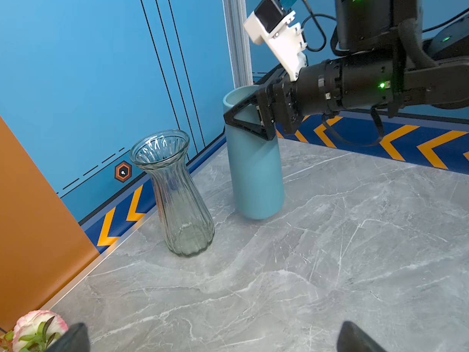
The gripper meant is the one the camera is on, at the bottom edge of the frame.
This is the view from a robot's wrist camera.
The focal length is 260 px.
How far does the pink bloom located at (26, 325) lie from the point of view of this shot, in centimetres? 40 cm
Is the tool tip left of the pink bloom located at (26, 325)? no
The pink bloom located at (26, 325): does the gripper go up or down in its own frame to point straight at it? down
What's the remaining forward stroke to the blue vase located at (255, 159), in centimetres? 32 cm
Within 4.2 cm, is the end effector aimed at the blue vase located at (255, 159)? no
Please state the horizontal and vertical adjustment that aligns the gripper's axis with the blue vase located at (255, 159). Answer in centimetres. right: 7 cm and down: 5 cm
